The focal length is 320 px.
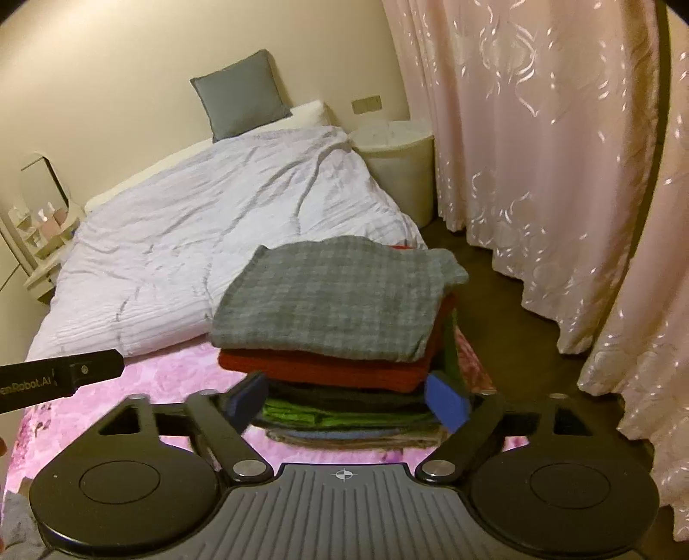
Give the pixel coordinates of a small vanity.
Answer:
[38, 231]

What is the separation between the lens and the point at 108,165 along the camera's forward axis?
1297 millimetres

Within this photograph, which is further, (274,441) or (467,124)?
(467,124)

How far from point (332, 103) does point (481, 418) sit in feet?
5.410

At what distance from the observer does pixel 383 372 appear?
1.128 ft

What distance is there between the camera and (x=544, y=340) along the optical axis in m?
1.027

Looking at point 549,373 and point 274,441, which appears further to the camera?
point 549,373

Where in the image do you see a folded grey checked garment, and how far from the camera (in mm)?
[336, 302], 379 mm

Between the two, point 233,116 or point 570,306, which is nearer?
point 570,306

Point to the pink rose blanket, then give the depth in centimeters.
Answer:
(181, 371), 69.9 centimeters

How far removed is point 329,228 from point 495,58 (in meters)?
0.735

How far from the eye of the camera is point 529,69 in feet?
1.989

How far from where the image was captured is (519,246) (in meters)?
1.077

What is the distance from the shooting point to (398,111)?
1.464 meters

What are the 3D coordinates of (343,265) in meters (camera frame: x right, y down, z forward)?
(0.001, -0.044, 0.426)

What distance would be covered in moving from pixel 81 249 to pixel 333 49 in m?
1.557

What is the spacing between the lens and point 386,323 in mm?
355

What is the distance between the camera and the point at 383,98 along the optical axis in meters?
1.402

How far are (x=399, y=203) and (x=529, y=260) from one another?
26.30 inches

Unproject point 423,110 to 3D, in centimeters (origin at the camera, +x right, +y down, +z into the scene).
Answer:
(35.9, -84.9, 124.0)
